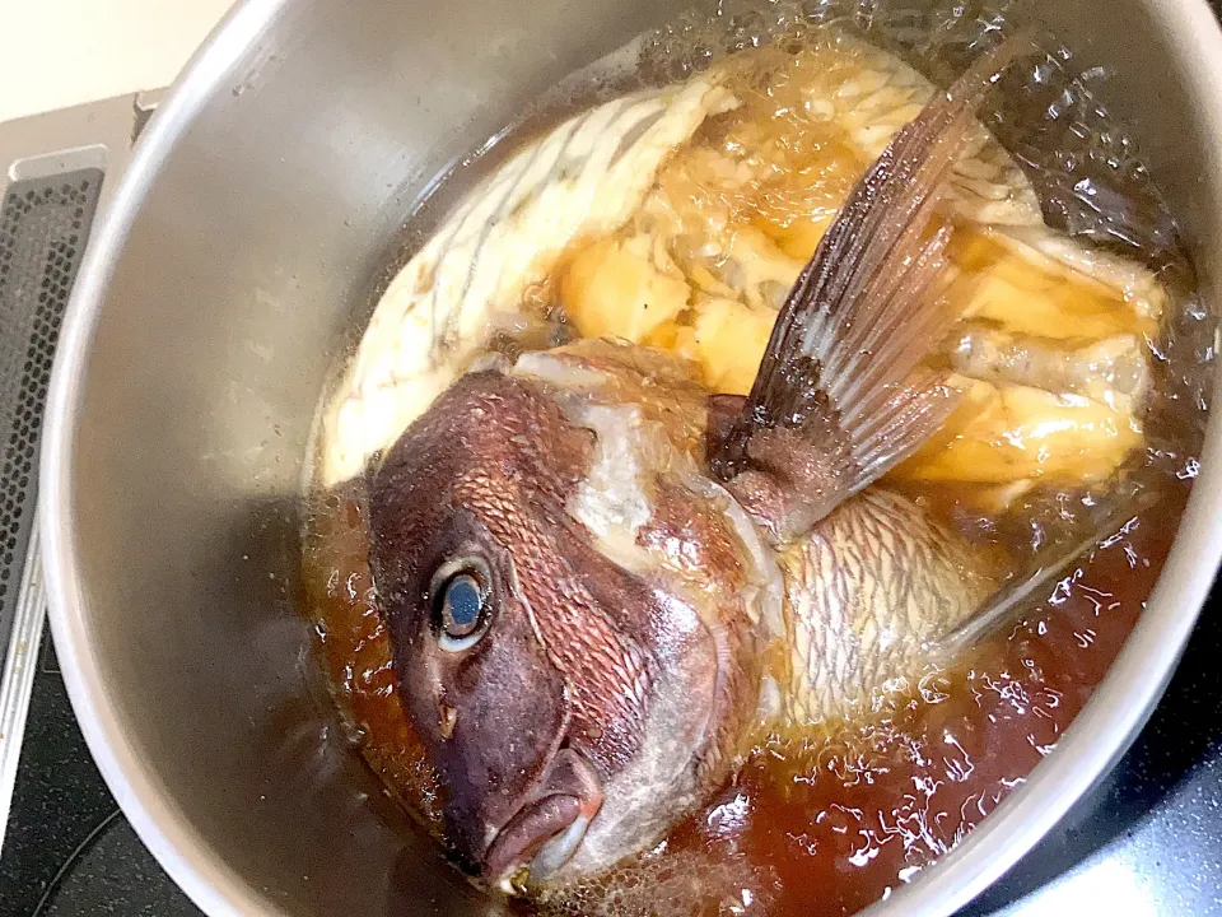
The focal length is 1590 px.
Question: What's the distance from my viewpoint to the fish head near (542, 646) in centimetres? Tell me briefly.
Answer: Depth: 33 cm.

